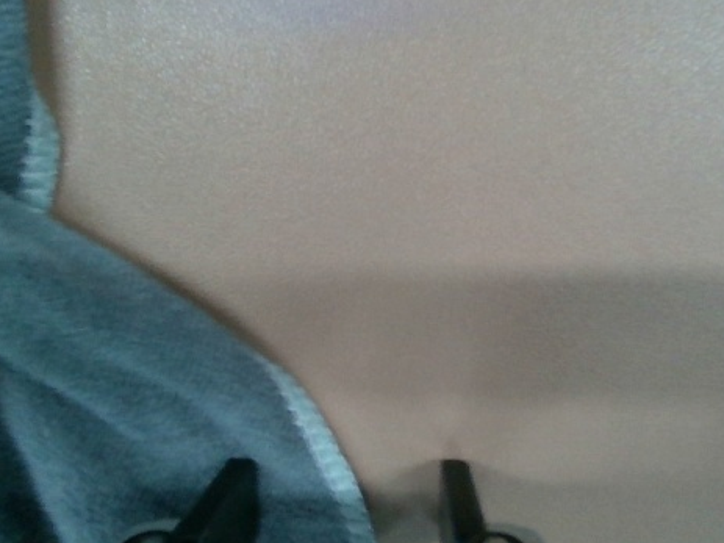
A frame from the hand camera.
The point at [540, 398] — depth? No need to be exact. 6 inches
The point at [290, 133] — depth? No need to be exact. 5 inches
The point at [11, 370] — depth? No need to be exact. 5 inches
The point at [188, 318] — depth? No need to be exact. 5 inches
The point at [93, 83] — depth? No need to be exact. 5 inches
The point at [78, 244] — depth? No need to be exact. 6 inches
